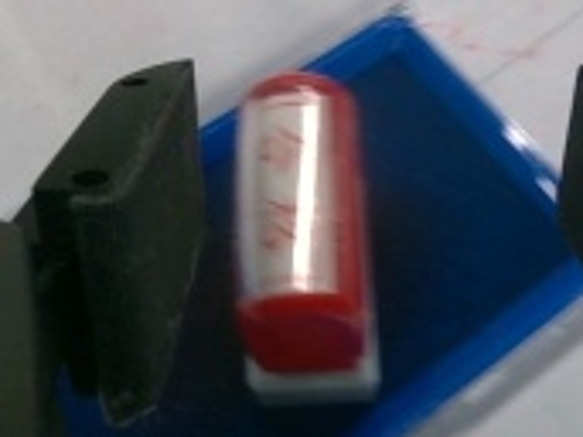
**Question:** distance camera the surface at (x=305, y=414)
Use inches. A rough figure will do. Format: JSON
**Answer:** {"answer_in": 6}

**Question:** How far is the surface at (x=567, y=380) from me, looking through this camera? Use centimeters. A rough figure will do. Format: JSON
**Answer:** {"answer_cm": 16}

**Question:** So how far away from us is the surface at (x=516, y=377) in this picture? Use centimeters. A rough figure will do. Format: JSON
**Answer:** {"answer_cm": 16}

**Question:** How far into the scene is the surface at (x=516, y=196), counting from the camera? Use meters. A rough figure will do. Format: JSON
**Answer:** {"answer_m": 0.17}

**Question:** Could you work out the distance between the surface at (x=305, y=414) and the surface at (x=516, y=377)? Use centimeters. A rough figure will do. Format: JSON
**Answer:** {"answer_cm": 5}

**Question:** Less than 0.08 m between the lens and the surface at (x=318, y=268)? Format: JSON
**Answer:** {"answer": false}

